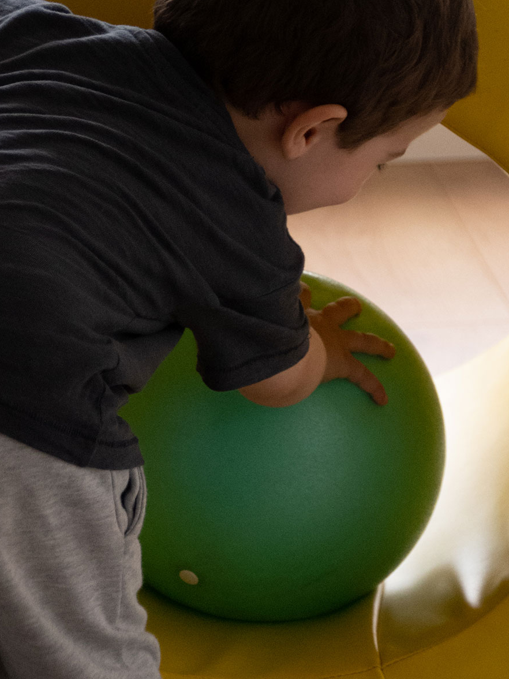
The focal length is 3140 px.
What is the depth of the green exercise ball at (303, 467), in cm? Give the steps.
Edge pixels: (119, 412), (442, 412)
Actual size: about 21.5 cm
Size in the image = 442 - 119 = 323 px
Distance from the camera = focal length * actual size / size in the image = 3140 * 21.5 / 323 = 209.0 cm
